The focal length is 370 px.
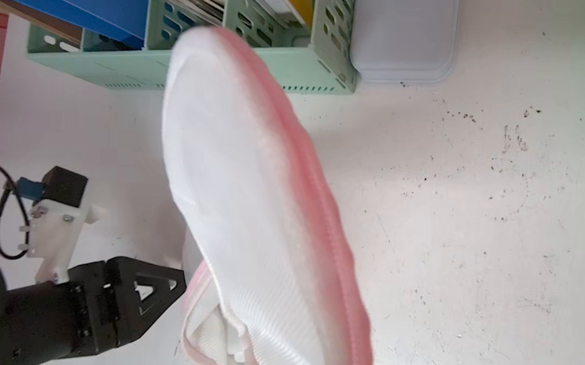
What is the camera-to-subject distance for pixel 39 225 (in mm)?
359

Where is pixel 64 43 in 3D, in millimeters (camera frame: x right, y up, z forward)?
(-244, 143, 469)

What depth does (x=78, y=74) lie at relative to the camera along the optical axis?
0.460 m

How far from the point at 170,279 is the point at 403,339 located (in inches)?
9.19

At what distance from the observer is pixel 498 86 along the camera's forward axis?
28.5cm

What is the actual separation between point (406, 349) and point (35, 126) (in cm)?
55.4

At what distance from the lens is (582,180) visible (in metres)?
0.247

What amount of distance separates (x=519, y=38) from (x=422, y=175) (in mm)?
134

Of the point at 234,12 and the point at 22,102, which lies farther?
the point at 22,102

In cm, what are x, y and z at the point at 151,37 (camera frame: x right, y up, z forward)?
(-11.9, 11.9, 35.8)

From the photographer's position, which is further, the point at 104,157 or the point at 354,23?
the point at 104,157

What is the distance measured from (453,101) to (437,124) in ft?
0.077

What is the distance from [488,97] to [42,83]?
577mm

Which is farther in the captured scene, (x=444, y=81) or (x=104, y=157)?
(x=104, y=157)

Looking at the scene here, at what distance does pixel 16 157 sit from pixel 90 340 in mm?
363

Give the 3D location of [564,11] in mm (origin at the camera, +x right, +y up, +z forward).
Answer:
(221, 131, 265)

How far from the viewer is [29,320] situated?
315 mm

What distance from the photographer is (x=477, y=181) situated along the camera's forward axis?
0.286 metres

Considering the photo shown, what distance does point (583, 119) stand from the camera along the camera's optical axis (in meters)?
0.251

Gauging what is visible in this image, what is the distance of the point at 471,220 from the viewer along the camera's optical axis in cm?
28.6

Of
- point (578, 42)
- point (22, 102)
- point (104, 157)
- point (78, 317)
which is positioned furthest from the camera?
point (22, 102)

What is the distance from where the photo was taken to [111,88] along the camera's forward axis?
504mm

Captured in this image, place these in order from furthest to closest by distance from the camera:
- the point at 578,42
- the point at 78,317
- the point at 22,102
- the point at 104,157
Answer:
the point at 22,102, the point at 104,157, the point at 78,317, the point at 578,42
